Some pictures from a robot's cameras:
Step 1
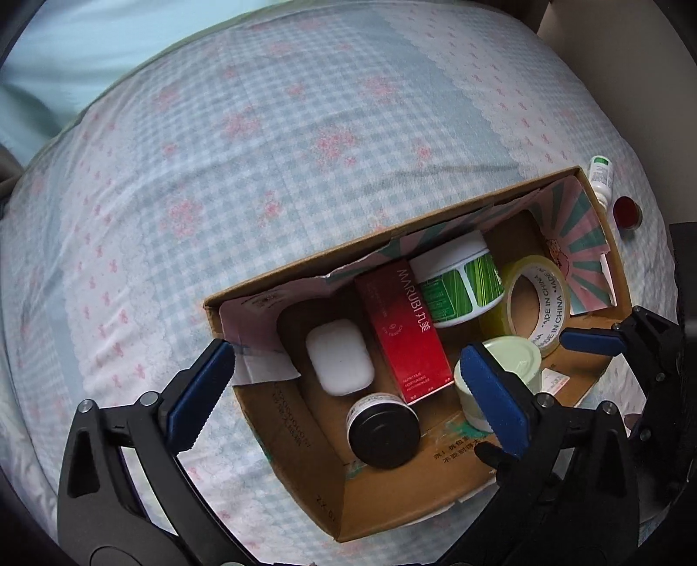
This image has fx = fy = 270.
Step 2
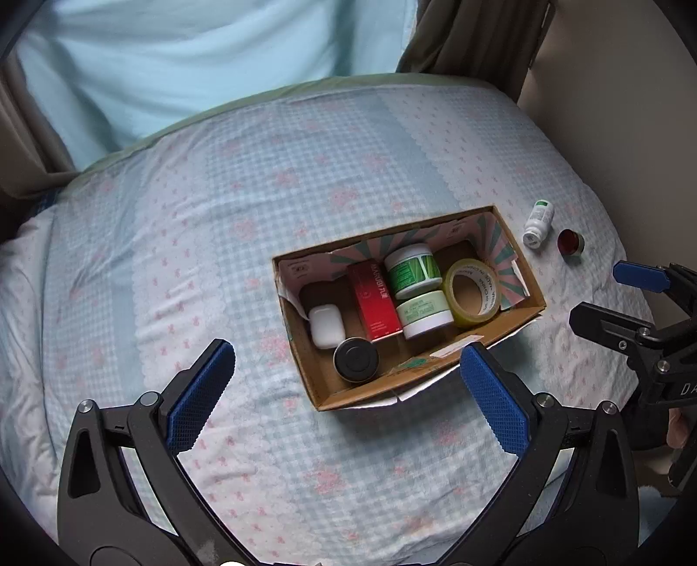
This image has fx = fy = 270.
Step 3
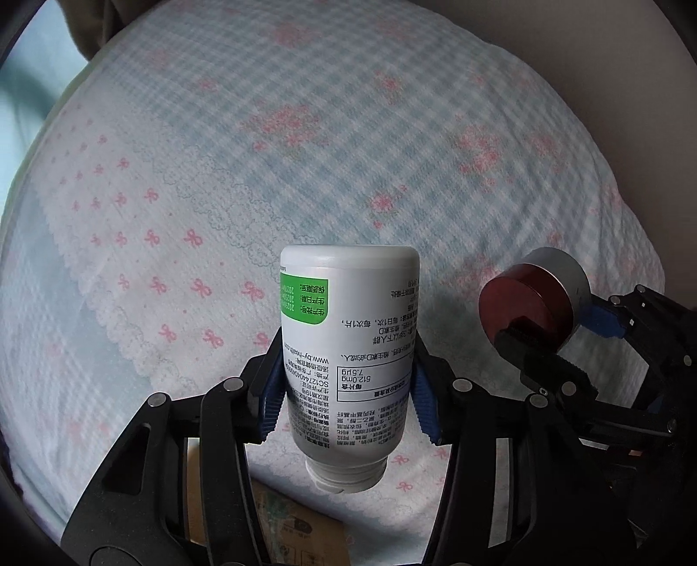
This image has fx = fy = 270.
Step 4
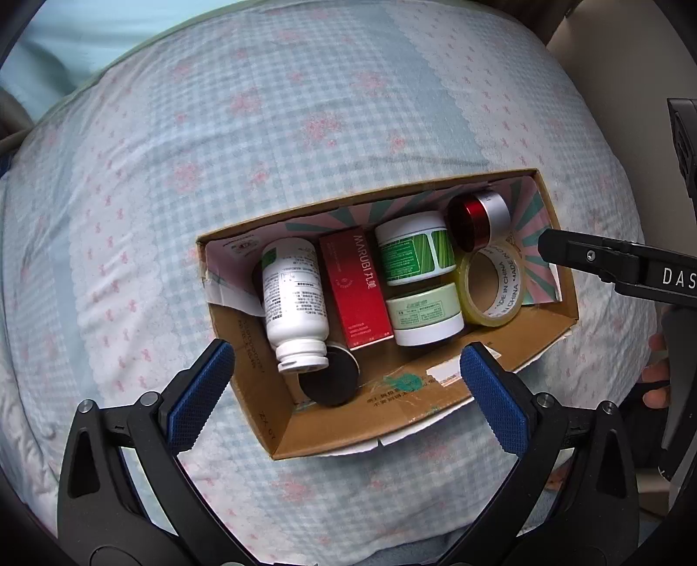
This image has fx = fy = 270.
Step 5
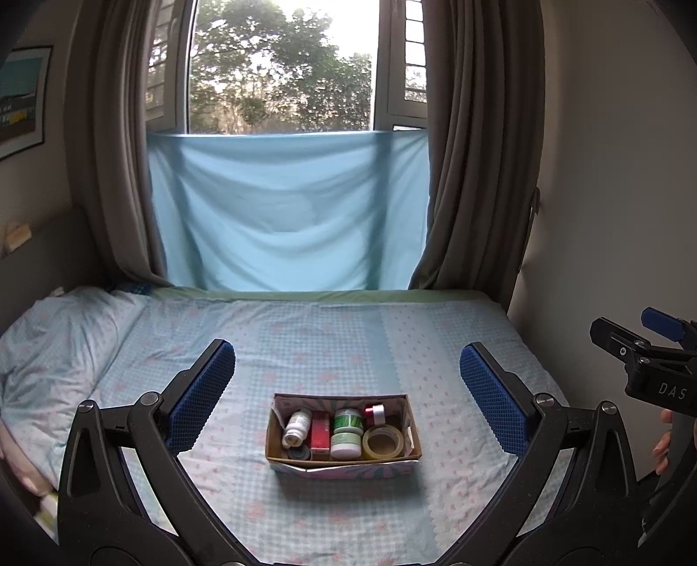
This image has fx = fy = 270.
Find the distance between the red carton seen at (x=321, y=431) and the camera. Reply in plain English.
Around 53.2 cm.
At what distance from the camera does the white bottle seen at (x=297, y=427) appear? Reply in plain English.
The depth is 50.1 cm.
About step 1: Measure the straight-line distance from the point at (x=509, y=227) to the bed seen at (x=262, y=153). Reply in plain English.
roughly 26.7 cm
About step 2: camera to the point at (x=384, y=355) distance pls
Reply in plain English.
Around 34.6 cm.
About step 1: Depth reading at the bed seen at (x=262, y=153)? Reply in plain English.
24.5 cm, roughly.
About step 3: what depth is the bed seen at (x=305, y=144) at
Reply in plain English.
Its depth is about 18.6 cm.
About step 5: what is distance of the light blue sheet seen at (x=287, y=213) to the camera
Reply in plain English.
I'd say 111.7 cm.
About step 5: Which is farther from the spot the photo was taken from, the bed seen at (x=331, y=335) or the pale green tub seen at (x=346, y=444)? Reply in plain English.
It's the bed.
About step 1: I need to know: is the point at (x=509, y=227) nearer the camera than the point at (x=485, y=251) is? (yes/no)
no
